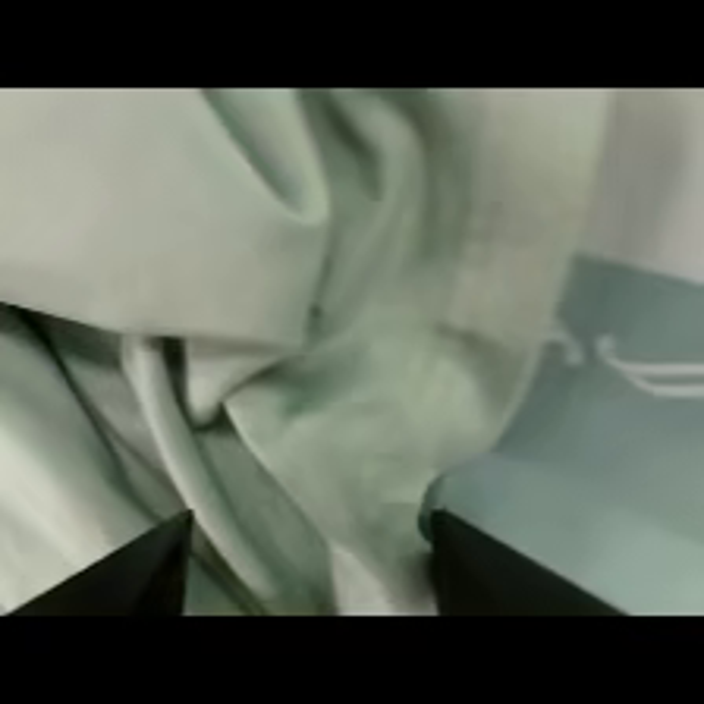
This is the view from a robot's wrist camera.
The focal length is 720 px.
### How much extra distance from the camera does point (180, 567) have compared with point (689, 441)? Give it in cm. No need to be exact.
4 centimeters

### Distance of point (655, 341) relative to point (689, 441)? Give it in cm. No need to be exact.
2 centimeters

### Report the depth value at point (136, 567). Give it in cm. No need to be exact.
15 centimeters

